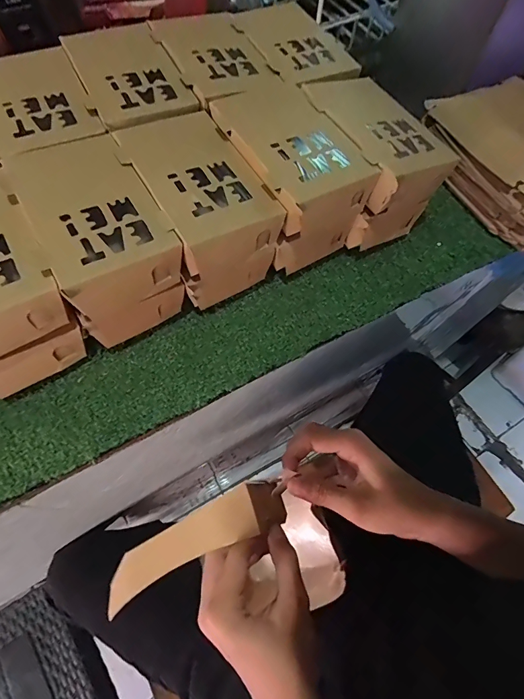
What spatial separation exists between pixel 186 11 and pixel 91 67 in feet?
0.56

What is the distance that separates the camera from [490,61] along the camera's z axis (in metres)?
0.65

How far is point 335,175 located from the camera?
1.052 feet

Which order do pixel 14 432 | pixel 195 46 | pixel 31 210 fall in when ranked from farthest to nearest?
pixel 195 46 > pixel 14 432 > pixel 31 210

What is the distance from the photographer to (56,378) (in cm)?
34.7

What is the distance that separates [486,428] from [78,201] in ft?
4.93

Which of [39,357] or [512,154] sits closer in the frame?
[39,357]

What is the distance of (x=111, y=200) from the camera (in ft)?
0.97

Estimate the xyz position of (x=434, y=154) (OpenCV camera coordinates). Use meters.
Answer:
(0.161, -0.181, 0.353)

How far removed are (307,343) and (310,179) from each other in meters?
0.15

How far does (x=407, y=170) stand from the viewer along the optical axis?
1.102ft

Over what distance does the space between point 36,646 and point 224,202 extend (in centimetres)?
88.9

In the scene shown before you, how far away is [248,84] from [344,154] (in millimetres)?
133

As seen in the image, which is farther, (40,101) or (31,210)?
(40,101)

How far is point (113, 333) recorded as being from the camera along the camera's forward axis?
0.33 meters

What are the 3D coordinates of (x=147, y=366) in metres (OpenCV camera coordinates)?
(-0.107, 0.016, 0.355)

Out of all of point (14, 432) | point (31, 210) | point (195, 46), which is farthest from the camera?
point (195, 46)

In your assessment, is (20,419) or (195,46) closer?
(20,419)

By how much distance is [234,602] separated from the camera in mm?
268

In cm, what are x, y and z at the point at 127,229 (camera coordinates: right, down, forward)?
(-10.2, -9.0, 28.6)

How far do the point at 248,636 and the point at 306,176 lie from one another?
351mm

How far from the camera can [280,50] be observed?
0.41 metres

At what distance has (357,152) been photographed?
336 mm
